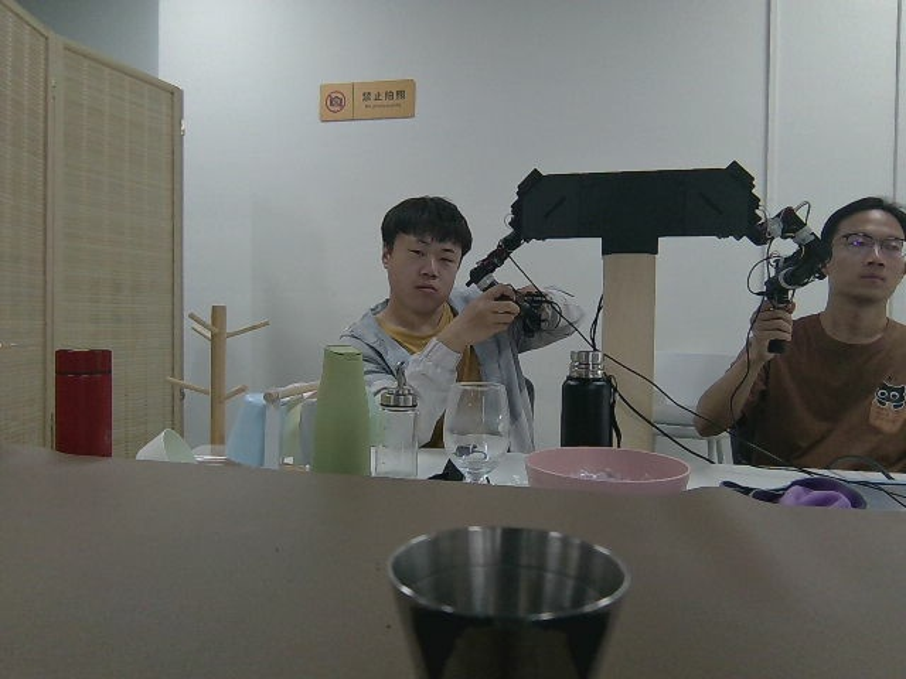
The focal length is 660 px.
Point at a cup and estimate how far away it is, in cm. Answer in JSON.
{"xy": [496, 601], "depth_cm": 15.4}
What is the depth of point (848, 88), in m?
2.31
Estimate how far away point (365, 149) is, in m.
2.65
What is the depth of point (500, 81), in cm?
255.1
